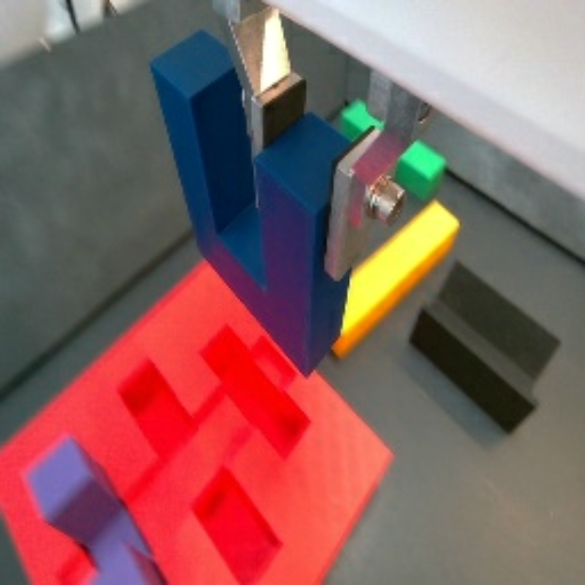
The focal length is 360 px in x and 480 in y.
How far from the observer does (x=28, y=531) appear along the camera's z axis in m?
0.260

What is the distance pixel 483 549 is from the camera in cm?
30.6

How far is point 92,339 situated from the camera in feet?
1.305

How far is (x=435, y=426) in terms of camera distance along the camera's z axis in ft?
1.173

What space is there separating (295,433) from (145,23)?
0.396 meters

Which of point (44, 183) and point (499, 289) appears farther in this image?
point (499, 289)

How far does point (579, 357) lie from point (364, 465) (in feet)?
0.954

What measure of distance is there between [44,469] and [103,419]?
0.241 ft

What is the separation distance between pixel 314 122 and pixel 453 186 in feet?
1.506

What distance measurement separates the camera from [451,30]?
0.063 m

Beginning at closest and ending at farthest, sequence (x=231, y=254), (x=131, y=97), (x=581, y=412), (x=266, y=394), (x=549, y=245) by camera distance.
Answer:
(x=231, y=254) < (x=266, y=394) < (x=581, y=412) < (x=131, y=97) < (x=549, y=245)

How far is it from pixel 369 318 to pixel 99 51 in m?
0.377

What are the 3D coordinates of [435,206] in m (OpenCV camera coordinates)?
(0.189, -0.084, 0.451)

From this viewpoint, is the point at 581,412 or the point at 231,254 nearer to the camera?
the point at 231,254

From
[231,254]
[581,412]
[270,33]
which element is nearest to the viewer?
[270,33]

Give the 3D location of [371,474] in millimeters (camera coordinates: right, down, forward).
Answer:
(68, 106, 282)

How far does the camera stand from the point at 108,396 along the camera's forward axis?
309mm

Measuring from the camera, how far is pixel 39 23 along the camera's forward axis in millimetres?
687

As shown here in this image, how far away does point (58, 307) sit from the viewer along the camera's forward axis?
1.274 ft

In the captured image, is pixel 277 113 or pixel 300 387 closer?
pixel 277 113

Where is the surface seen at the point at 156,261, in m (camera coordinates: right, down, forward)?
(-0.163, -0.032, 0.451)

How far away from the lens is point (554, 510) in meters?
0.322

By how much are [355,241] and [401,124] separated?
0.039 metres
